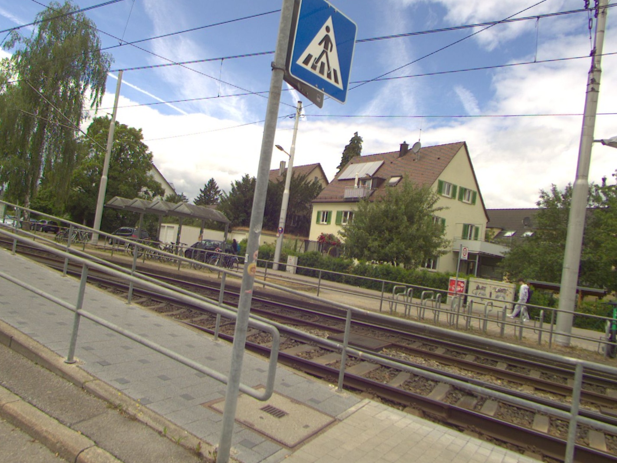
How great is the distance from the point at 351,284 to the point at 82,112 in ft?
65.6

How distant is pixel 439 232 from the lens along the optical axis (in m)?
28.8

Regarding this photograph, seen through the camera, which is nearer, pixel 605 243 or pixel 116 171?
pixel 605 243

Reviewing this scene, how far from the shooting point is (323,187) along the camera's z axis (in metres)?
52.7

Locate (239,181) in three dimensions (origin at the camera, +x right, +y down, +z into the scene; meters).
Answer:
(-7.24, -4.96, 43.92)

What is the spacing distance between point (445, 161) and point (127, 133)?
32.9 m

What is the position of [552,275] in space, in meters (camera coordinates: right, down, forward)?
(13.75, 2.37, 25.65)

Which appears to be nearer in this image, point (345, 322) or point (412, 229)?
point (345, 322)

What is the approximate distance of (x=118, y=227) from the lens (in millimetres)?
48541

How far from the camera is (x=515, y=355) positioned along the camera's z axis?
958 centimetres

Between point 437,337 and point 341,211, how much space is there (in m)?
29.6

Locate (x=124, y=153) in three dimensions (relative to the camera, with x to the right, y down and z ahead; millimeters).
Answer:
(-19963, -8142, 44876)

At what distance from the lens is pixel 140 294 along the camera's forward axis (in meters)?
10.1

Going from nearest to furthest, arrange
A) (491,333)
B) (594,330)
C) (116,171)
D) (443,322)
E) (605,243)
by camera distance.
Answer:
(491,333)
(443,322)
(594,330)
(605,243)
(116,171)

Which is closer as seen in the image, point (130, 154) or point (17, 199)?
point (17, 199)

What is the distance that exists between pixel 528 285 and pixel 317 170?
32.4 metres

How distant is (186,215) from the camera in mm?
18800

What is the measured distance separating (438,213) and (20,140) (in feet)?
97.1

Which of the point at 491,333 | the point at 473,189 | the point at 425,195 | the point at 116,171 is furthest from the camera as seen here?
the point at 116,171

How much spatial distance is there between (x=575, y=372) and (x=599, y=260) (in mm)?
18804

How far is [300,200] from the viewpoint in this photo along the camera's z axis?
150 ft

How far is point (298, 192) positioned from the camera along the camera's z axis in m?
45.4

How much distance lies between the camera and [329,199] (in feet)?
137
